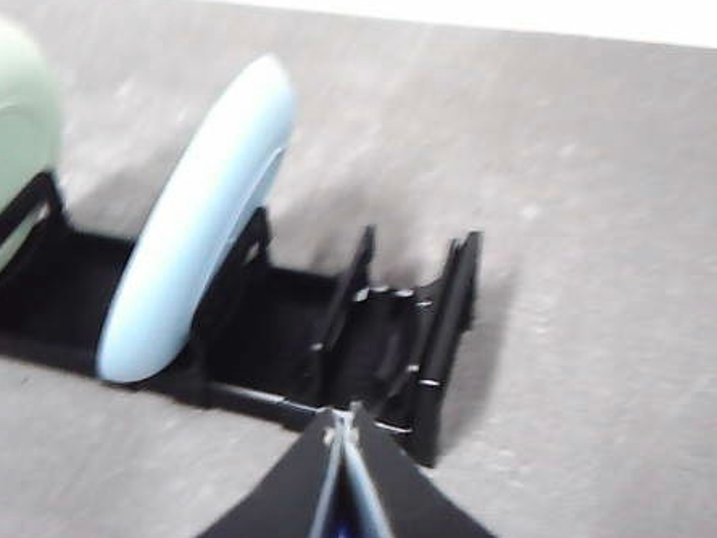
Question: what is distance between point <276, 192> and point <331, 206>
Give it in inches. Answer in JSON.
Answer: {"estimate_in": 2.0}

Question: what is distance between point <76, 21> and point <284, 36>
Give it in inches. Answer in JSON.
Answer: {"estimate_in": 9.6}

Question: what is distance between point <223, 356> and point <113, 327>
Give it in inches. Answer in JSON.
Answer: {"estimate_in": 4.4}

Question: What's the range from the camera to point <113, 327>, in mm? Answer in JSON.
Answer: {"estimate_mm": 345}

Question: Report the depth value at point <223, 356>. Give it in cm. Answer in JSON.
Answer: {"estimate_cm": 44.8}

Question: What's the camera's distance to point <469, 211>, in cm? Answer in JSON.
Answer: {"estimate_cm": 56.5}

